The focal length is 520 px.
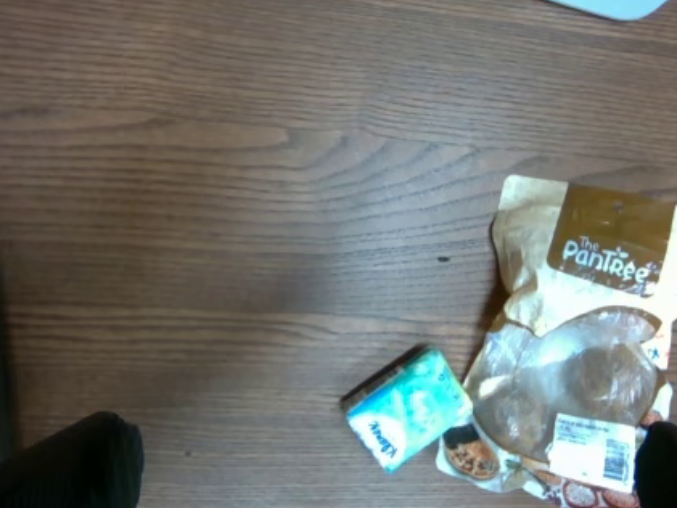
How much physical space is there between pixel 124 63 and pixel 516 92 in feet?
0.863

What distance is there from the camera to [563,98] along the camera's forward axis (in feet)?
1.208

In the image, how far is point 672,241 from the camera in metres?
0.309

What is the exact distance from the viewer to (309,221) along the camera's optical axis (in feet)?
1.170

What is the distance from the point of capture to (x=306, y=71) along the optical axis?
0.352 meters

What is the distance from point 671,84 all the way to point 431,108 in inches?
7.49

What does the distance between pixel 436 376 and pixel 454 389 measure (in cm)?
1.6

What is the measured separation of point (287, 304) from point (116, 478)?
263 mm

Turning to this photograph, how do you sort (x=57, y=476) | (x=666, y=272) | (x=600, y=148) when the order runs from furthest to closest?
(x=600, y=148)
(x=666, y=272)
(x=57, y=476)

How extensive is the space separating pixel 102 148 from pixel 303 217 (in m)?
0.133

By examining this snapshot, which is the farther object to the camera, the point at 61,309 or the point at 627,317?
the point at 61,309

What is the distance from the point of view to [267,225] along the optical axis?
35.5 cm

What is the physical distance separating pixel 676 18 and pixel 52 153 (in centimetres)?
44.9

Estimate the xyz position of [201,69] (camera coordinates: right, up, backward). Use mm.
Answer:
(-87, 119, -347)

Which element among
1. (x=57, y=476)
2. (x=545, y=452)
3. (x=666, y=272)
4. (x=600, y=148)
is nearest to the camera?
(x=57, y=476)

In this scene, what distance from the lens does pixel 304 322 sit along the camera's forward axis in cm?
36.0

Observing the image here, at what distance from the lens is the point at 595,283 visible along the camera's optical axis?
319 millimetres

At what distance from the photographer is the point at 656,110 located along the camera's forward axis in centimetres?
37.5

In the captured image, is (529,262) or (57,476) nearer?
(57,476)

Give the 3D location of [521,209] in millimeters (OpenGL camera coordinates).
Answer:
(130, 31, -360)

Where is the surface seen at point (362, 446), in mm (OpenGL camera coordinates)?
(18, -136, -368)

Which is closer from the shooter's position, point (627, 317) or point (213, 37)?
point (627, 317)

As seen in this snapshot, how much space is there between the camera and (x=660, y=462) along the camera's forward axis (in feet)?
0.273
